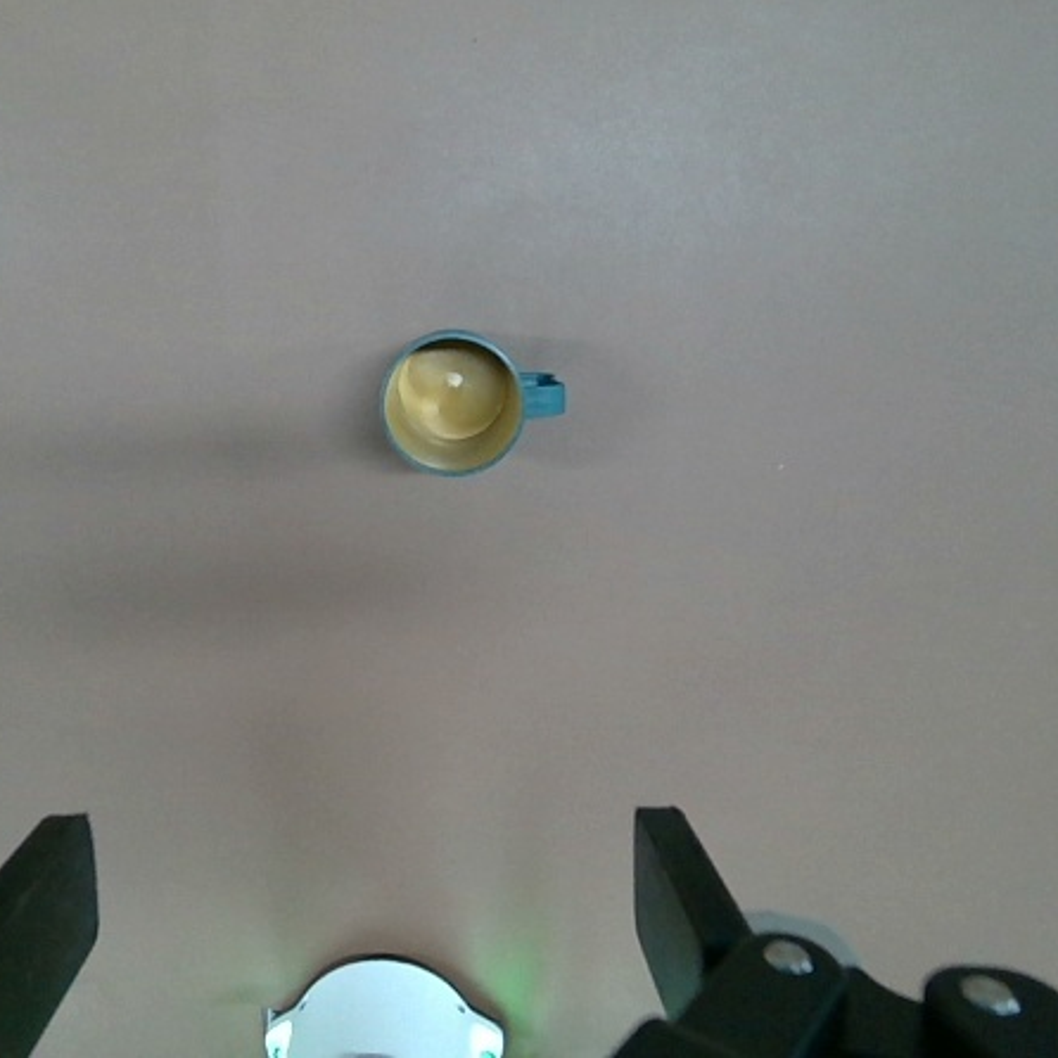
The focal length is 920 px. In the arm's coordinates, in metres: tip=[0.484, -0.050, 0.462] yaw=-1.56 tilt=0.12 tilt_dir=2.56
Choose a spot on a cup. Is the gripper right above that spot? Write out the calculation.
Cup: pixel (459, 404)
Spot straight below the gripper: (447, 440)
Gap right in the image ~ 0.007 m
Gap up in the image ~ 0.022 m
Image right, in the arm's axes = (cos(yaw), sin(yaw)) = (cos(-1.56), sin(-1.56)) = (0.011, -1.000)
Image up, in the arm's axes = (-sin(yaw), cos(yaw)) = (1.000, 0.011)
Move = gap right * image right + gap up * image up = 0.007 * (0.011, -1.000) + 0.022 * (1.000, 0.011) = (0.022, -0.007) m
Goal = tip + move = (0.484, -0.050) + (0.022, -0.007) = (0.506, -0.057) m
Length of the move = sqrt(0.022**2 + (-0.007)**2) = 0.023 m
Lined up (within 0.02 m)? 0.023 >= 0.02, so no
